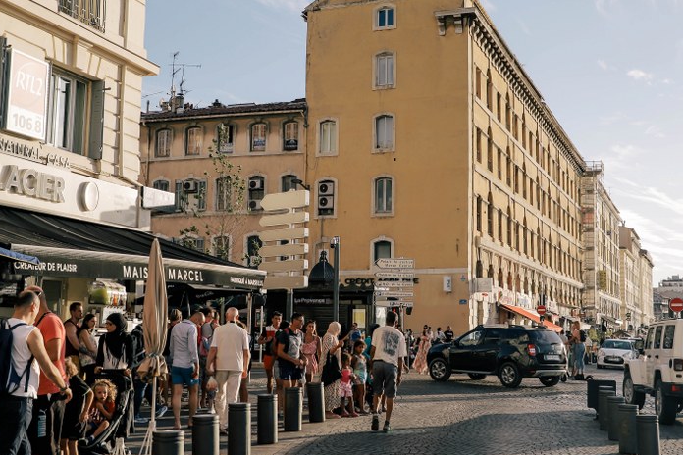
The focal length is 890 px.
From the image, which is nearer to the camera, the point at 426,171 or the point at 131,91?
the point at 131,91

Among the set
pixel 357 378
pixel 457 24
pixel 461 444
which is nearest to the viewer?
pixel 461 444

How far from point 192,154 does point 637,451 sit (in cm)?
3749

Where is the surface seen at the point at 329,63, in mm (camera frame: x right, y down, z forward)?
(-601, -8150, 44161)

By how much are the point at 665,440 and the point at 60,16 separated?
41.5 ft

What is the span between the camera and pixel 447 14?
136ft

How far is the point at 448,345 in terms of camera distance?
25.8 metres

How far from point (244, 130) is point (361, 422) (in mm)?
31319

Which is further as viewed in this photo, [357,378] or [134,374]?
[357,378]

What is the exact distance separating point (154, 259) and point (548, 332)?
1816 cm

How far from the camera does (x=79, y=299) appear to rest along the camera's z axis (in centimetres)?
1798

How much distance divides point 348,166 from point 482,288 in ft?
28.6

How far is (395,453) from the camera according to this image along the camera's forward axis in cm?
1151

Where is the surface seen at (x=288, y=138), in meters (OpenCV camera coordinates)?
(-2.64, -4.41, 44.36)

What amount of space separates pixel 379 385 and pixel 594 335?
152 feet

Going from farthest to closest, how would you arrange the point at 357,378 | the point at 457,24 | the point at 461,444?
the point at 457,24, the point at 357,378, the point at 461,444

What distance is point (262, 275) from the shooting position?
58.0ft

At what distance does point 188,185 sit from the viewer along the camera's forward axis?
4595 centimetres

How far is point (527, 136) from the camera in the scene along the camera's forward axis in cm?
5652

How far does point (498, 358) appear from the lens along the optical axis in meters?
24.4

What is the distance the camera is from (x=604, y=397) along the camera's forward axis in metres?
13.8

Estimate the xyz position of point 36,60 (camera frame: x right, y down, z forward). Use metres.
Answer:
(-5.35, -2.95, 15.98)

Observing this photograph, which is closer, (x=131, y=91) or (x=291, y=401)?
(x=291, y=401)
